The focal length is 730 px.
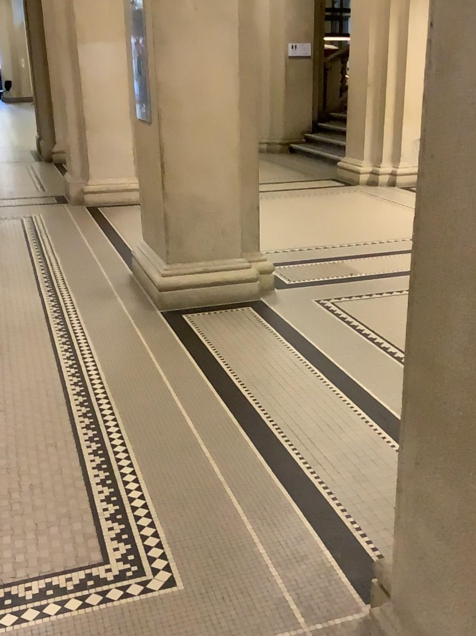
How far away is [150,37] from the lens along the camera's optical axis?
4.50 metres

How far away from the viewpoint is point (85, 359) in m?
4.06

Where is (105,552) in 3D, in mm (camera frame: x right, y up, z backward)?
(-444, -787, -2459)

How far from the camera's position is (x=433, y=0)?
4.38ft

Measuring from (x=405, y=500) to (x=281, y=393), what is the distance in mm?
1953

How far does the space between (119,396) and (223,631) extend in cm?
168

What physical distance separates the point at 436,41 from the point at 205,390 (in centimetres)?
256

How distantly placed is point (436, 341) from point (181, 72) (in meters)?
3.56

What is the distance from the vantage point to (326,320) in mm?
4519

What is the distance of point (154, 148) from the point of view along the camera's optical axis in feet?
15.6

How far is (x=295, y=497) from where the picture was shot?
9.04ft

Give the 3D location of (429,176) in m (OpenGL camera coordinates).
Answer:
(0.38, 0.28, -1.43)

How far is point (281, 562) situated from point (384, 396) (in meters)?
1.35

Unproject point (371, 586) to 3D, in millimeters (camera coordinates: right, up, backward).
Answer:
(395, -797, -2143)

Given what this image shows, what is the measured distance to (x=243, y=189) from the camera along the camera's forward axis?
499cm

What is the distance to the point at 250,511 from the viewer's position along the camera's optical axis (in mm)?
2678

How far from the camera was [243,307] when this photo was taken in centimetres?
480
